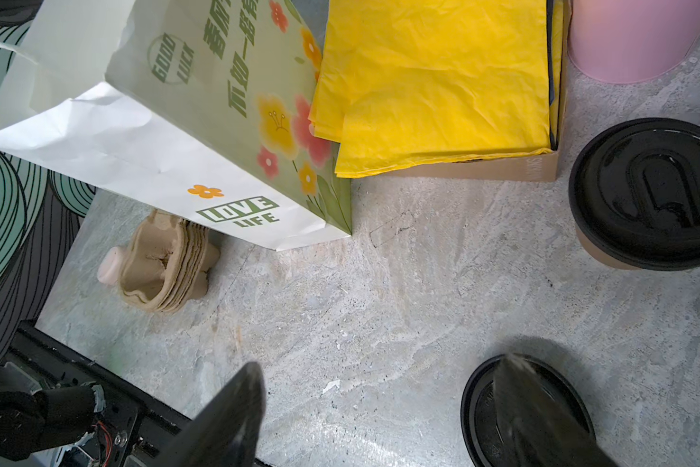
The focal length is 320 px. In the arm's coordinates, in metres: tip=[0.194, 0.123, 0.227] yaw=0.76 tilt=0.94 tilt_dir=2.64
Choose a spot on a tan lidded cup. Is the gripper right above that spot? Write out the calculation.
Tan lidded cup: at (661, 192)
Where the gripper would land: (471, 356)
Error right in the picture ≈ 0.128 m
Error up in the picture ≈ 0.082 m
Picture right, in the arm's axes = (cos(yaw), sin(yaw)) = (cos(0.76), sin(0.76)) = (0.725, 0.689)
Picture up, in the arm's axes = (-sin(yaw), cos(yaw)) = (-0.689, 0.725)
Move = error right * picture right + error up * picture up = 0.128 * (0.725, 0.689) + 0.082 * (-0.689, 0.725) = (0.036, 0.148) m
Goal = tip + move = (0.194, 0.123) + (0.036, 0.148) = (0.230, 0.271) m
Length of the move = sqrt(0.036^2 + 0.148^2) = 0.152 m
Lined up (within 0.02 m)? 0.152 >= 0.02, so no
